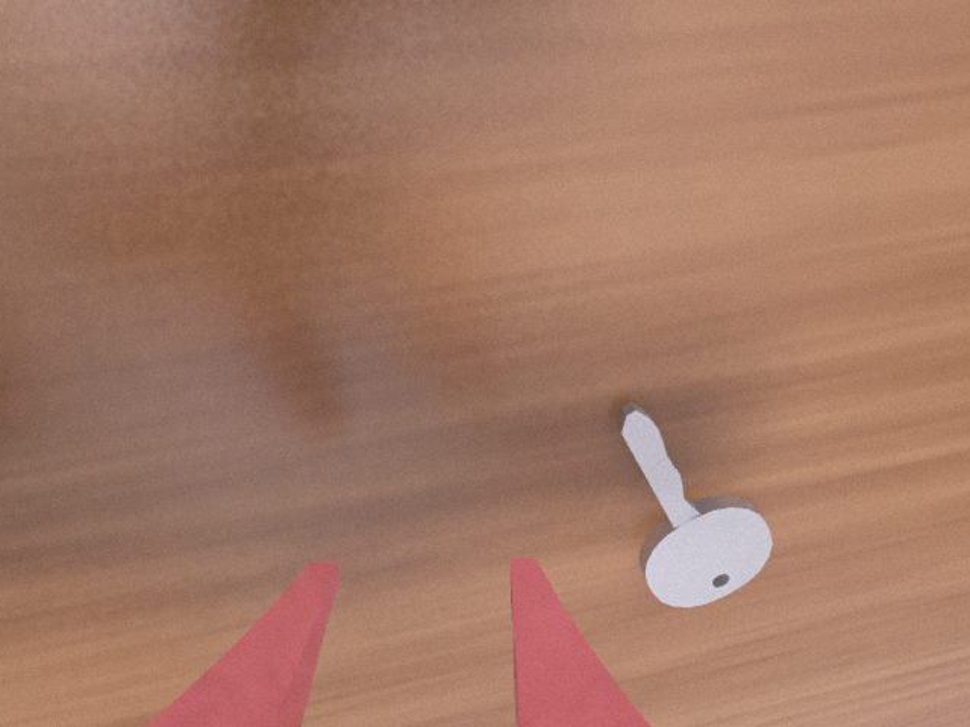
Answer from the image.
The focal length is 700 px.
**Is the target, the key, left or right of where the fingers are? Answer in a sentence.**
For alignment with the key, the direction of travel is right.

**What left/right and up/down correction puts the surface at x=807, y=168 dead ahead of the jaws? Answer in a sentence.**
The end effector points straight at the surface at x=807, y=168 after shifting 2.3 inches right and 2.2 inches up.

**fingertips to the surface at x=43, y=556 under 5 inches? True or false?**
true

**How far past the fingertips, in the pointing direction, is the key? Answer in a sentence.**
In the pointing direction, the distance still to close between the jaws and the key is 1.1 inches.

